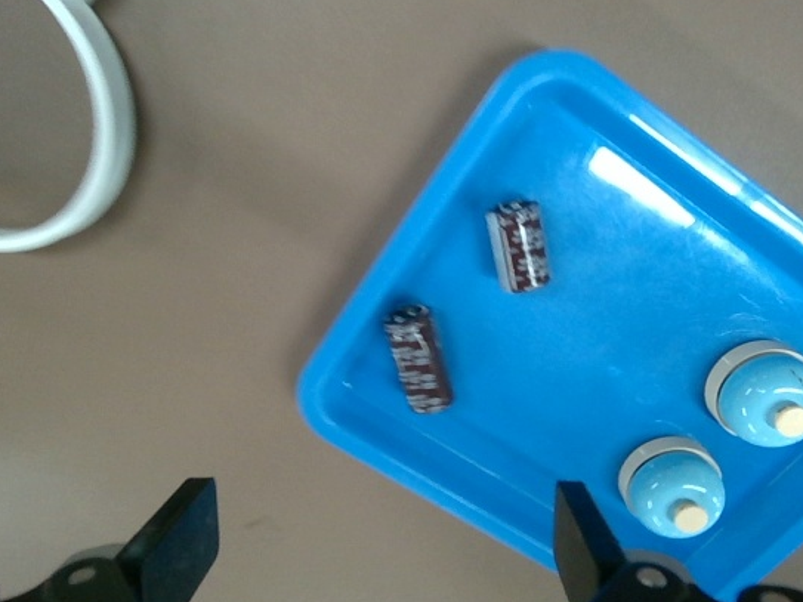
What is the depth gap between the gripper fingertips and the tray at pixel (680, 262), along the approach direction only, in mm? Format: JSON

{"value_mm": 182}

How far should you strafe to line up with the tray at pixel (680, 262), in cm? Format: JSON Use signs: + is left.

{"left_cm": -16.4}

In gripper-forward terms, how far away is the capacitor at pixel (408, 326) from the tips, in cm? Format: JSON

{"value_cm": 16.8}

